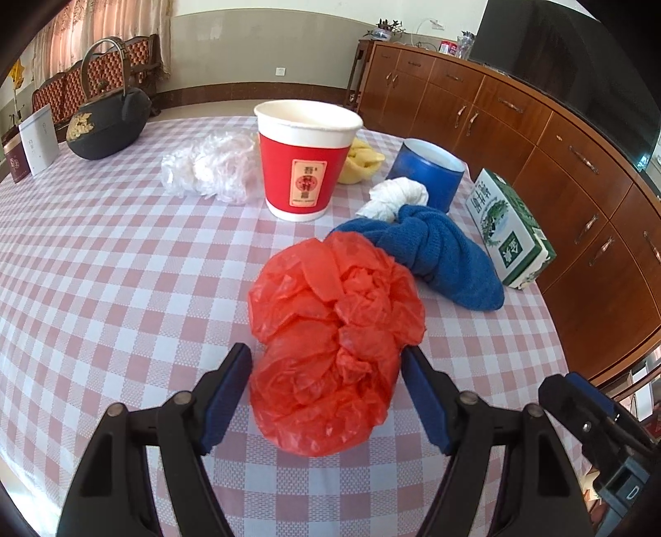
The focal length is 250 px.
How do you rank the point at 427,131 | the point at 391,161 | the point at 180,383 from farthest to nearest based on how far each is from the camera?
the point at 427,131, the point at 391,161, the point at 180,383

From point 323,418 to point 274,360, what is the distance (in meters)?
0.026

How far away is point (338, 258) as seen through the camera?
107 mm

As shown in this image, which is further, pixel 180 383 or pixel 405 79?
pixel 405 79

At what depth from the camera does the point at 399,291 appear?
114 mm

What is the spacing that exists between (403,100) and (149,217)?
162.2 centimetres

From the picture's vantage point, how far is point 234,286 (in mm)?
146

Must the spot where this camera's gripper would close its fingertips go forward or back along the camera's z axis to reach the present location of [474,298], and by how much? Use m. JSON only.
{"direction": "forward", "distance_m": 0.022}

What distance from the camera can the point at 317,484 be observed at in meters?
0.088

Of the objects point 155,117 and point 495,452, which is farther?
point 155,117

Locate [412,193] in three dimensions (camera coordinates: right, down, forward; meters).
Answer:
(0.072, -0.070, 0.183)

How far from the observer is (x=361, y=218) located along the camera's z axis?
18.3 cm

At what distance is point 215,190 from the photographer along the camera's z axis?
0.179 meters

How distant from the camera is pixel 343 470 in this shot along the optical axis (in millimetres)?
94

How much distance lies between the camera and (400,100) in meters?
1.240

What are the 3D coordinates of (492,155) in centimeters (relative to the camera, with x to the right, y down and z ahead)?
(69.9, -52.0, 76.8)

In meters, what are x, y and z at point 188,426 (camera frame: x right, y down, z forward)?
(-0.042, 0.045, 0.061)

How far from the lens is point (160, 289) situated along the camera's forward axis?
13.5 centimetres

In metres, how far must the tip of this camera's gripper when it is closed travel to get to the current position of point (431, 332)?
0.071

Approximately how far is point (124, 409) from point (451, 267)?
178mm

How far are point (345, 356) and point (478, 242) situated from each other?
212mm

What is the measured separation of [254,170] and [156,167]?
0.149 m

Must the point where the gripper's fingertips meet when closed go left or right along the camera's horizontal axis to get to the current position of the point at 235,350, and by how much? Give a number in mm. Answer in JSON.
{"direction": "left", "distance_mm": 38}

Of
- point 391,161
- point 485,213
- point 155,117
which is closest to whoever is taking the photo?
point 485,213

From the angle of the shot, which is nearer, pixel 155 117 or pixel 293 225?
pixel 293 225

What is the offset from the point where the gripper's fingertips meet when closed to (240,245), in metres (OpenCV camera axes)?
(-0.057, -0.060, 0.036)

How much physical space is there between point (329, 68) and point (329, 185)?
2530 millimetres
